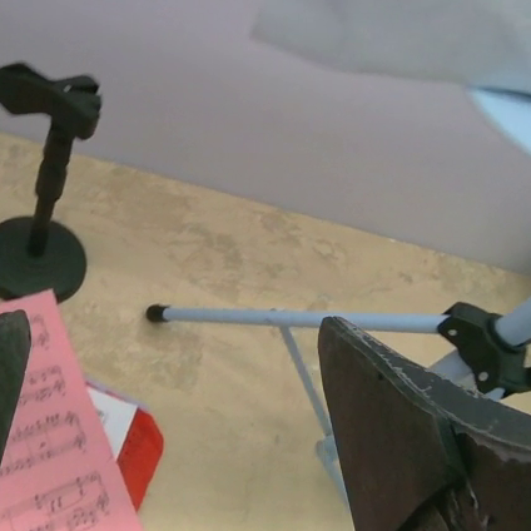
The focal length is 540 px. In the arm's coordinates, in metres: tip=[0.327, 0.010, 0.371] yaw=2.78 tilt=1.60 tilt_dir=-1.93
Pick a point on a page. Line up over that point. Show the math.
Page: at (61, 489)
Spot straight below the gripper: below the picture
Gap right in the picture ≈ 0.011 m
Gap up in the picture ≈ 0.069 m
Picture right, in the arm's axes = (cos(yaw), sin(yaw)) = (cos(2.78), sin(2.78)) = (-0.935, 0.354)
Picture up, in the arm's axes = (-sin(yaw), cos(yaw)) = (-0.354, -0.935)
Move = gap right × picture right + gap up × picture up = 0.011 × (-0.935, 0.354) + 0.069 × (-0.354, -0.935) = (-0.035, -0.061) m
New position = tip + move = (0.327, 0.010) + (-0.035, -0.061) = (0.292, -0.051) m
Length of the move = √((-0.035)² + (-0.061)²) = 0.070 m
Already lined up (within 0.02 m)? 0.070 ≥ 0.02, so no
